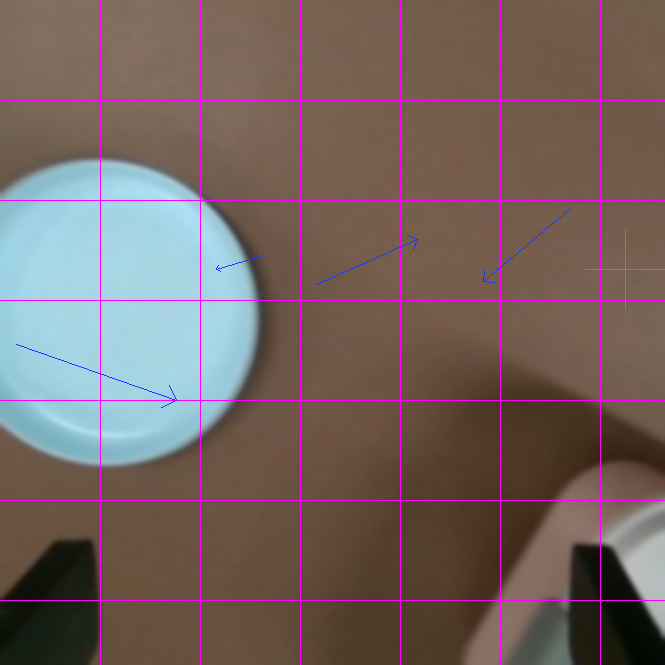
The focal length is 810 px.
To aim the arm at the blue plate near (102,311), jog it 165 mm left and 16 mm up.
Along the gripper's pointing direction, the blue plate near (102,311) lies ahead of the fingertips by 337 mm.
